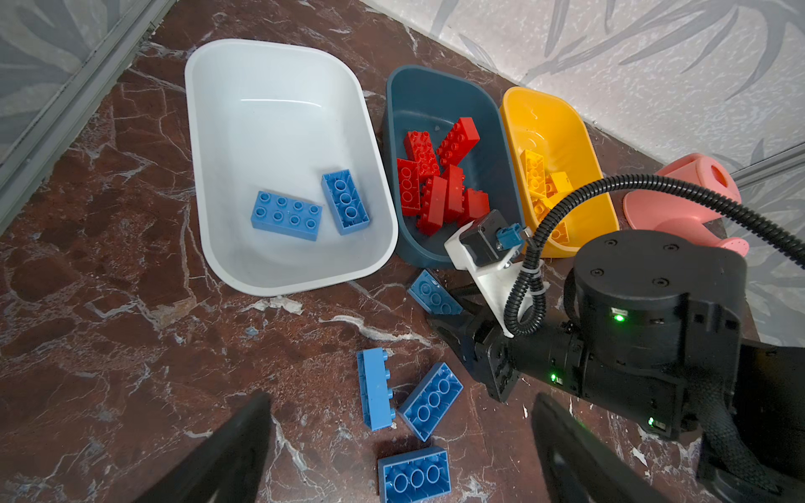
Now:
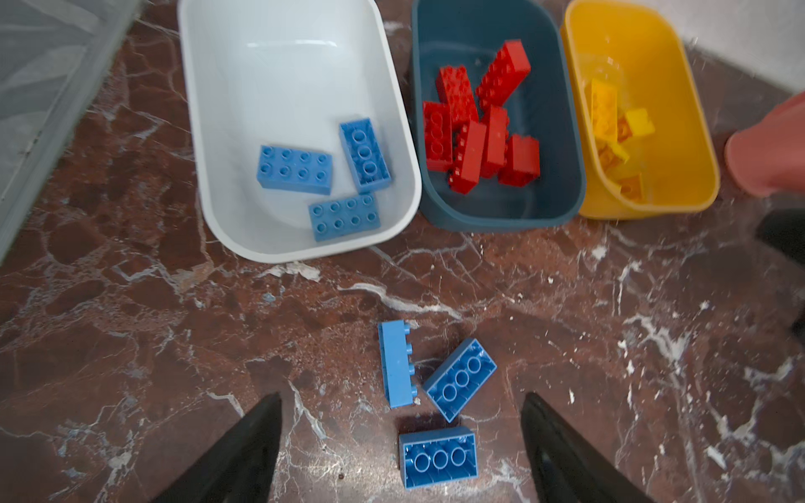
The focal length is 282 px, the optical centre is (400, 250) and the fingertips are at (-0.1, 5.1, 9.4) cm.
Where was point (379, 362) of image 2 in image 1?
[358, 390]
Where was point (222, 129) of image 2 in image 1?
[212, 172]
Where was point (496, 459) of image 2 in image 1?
[465, 476]
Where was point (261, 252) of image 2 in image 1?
[255, 286]
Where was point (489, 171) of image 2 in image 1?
[450, 217]
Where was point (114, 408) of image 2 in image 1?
[75, 456]
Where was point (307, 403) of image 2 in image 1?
[289, 435]
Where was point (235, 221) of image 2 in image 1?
[228, 257]
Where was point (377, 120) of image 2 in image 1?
[355, 171]
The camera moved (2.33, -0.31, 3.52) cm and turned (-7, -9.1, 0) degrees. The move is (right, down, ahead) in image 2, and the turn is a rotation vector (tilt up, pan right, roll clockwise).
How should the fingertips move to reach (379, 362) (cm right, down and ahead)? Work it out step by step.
Match in image 1: (358, 390)
Lens distortion: small
Without the rotation = (358, 390) rotated by (7, 9.1, 0) degrees = (404, 348)
Shift in x = 404 - 379 = 25 px
Pixels from centre = 404 - 400 = 4 px
Depth = (focal length * move right - pixels from centre * move ahead) / shift = (282 * 2.33 - 4 * 3.52) / 25 = (657.06 - 14.08) / 25 = 642.98 / 25 = 25.7 cm
Right of the camera: about -1.9 cm
Down from the camera: about 9.6 cm
From the fingertips = (right, down, depth) - fingertips = (-1.9, 9.6, 25.7) - (-0.1, 5.1, 9.4) = (-1.8, 4.5, 16.3) cm
Is that point where the fingertips would close? no
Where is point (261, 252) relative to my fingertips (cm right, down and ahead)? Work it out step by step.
Match in image 1: (255, 286)
Lens distortion: small
Without the rotation = (255, 286) rotated by (7, 9.1, 0) degrees = (309, 250)
Shift in x = 309 - 261 = 48 px
Pixels from centre = 309 - 400 = -91 px
Depth = (focal length * move right - pixels from centre * move ahead) / shift = (282 * 2.33 - (-91) * 3.52) / 48 = (657.06 - (-320.32)) / 48 = 977.38 / 48 = 20.4 cm
Right of the camera = (x - centre x) * depth / focal length = (261 - 400) * 20.4 / 282 = -10.1 cm
Down from the camera = (y - centre y) * depth / focal length = (252 - 250) * 20.4 / 282 = 0.1 cm
From the fingertips = (right, down, depth) - fingertips = (-10.1, 0.1, 20.4) - (-0.1, 5.1, 9.4) = (-10.0, -5.0, 11.0) cm
Is that point where the fingertips would close? no
